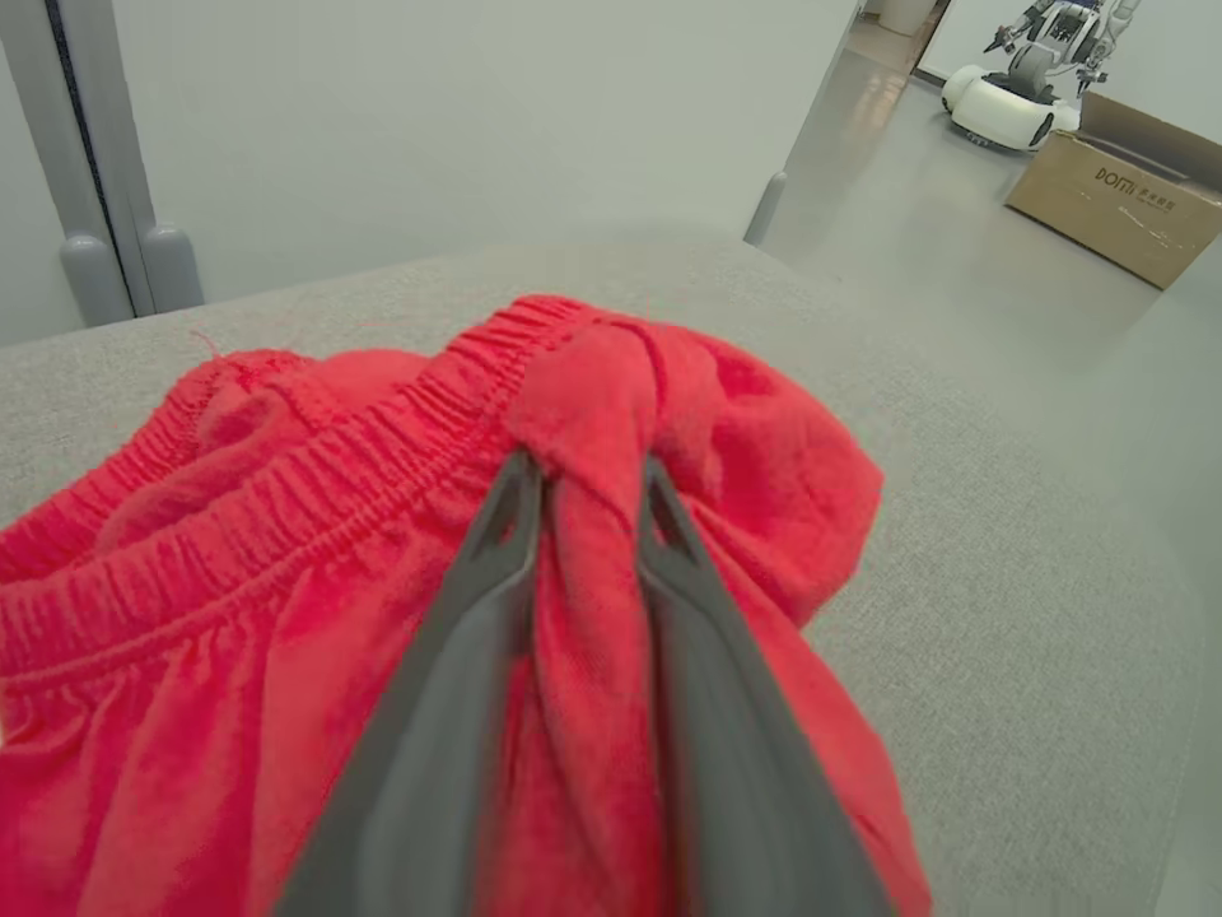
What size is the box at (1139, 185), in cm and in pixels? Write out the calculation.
Physical size ≈ 67.2 cm
Opposite edges: (1051, 137), (1221, 230)
Size in the image = √((1221 - 1051)² + (230 - 137)²) = 194 px
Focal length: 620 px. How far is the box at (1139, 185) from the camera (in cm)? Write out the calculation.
Depth = focal length · physical size / size in the image = 620 · 67.2 / 194 = 214.8 cm
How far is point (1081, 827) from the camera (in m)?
0.238
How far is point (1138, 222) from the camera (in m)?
2.275
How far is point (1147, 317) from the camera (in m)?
2.111
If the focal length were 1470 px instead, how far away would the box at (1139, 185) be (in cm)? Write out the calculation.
Depth = focal length · physical size / size in the image = 1470 · 67.2 / 194 = 509.2 cm
